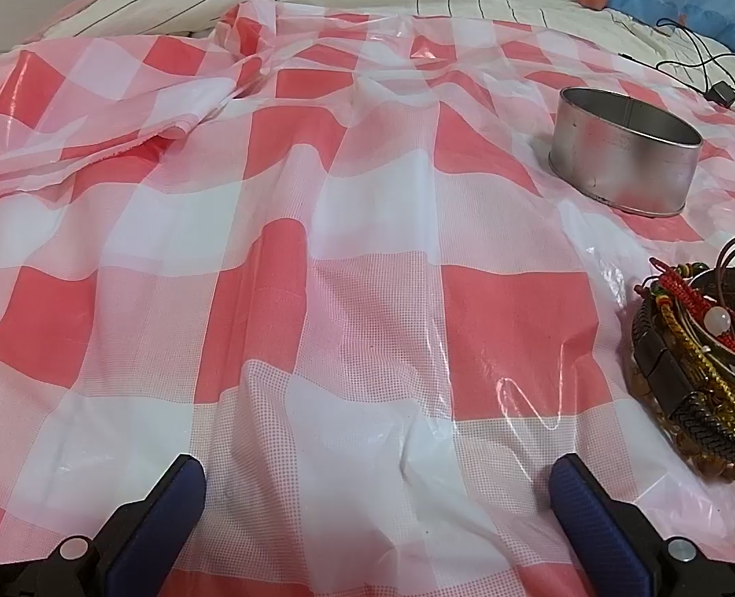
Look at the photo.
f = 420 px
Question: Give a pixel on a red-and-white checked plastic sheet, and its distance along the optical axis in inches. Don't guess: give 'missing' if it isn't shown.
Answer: (270, 278), 5 inches

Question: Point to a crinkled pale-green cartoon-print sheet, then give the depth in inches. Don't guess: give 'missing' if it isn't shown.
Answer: missing

